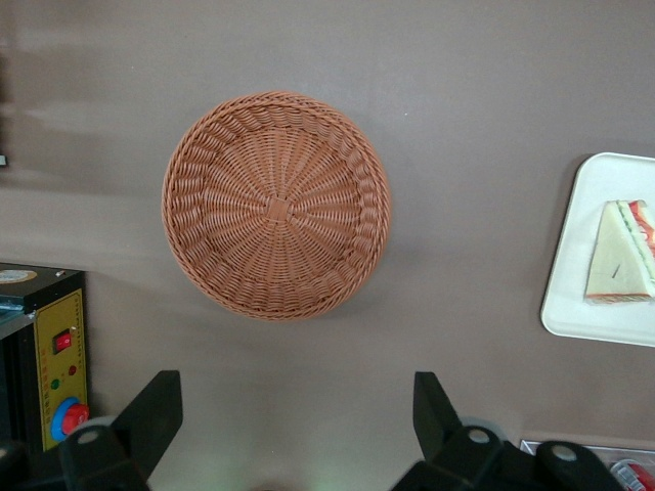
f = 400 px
range the point at (168,317) to the point at (431,415) (cm):
55.2
the tray seen at (583,297) z-depth (cm):
57.5
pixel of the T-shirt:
not found
